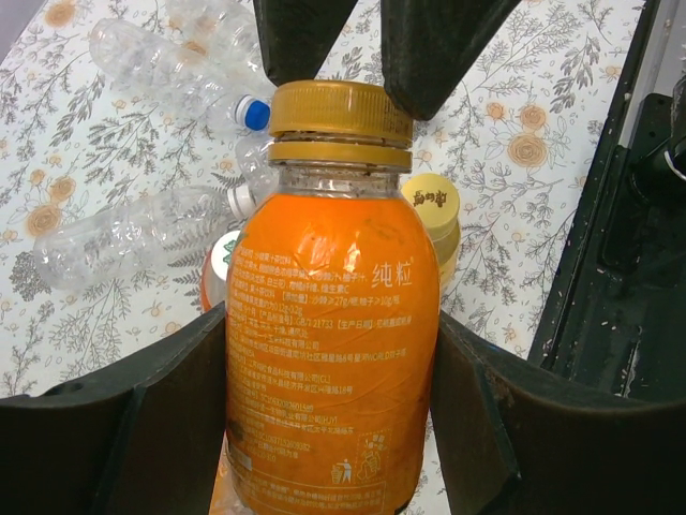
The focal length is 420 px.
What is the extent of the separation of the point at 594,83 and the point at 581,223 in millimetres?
165

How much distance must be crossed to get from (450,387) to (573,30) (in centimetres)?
52.7

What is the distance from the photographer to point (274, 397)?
6.8cm

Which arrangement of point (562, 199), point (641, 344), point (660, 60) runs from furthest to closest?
1. point (660, 60)
2. point (562, 199)
3. point (641, 344)

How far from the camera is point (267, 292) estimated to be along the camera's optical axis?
100mm

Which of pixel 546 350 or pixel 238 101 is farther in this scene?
pixel 238 101

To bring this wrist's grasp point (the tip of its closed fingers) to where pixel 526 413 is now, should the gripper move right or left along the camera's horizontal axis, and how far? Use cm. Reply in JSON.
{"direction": "right", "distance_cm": 1.6}

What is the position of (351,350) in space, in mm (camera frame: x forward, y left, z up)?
(97, -4, -20)

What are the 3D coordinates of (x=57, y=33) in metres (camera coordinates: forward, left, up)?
(0.535, 0.357, 0.293)

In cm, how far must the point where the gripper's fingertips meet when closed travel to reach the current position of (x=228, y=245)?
9.3

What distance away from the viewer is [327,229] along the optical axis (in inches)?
3.90

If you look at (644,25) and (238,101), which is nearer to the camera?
(238,101)

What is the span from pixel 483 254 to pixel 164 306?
0.323m

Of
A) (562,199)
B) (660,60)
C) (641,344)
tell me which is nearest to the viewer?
(641,344)

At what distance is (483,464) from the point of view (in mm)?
30

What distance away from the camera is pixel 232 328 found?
111 mm

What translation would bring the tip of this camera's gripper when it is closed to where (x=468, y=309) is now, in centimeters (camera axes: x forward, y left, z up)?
(24.9, -12.9, -2.8)

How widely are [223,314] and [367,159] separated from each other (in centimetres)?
6.0

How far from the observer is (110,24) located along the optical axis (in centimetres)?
44.8

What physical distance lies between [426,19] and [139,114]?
0.498 metres

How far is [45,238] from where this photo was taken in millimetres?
455

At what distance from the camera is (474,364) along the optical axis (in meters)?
0.091

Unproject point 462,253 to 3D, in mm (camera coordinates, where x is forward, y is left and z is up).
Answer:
(413, -126, 8)

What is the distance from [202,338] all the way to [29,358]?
0.430 meters

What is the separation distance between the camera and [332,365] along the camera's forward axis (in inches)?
3.81

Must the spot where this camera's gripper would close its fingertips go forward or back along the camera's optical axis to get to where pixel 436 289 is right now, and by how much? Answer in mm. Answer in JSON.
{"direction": "back", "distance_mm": 37}

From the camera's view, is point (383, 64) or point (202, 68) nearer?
point (383, 64)
